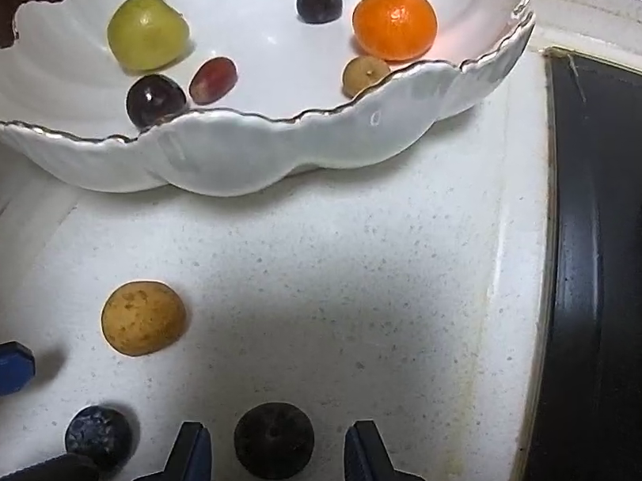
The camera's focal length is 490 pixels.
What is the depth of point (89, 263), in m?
0.20
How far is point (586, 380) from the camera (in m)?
0.13
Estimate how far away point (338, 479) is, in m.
0.13
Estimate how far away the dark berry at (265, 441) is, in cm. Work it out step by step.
Physical size ≈ 2.3 cm
Opposite edges: (233, 441), (314, 441)
Size in pixels = 314 - 233 = 81 px
Distance from the camera = focal length × physical size / size in pixels = 490 × 2.3 / 81 = 13.9 cm
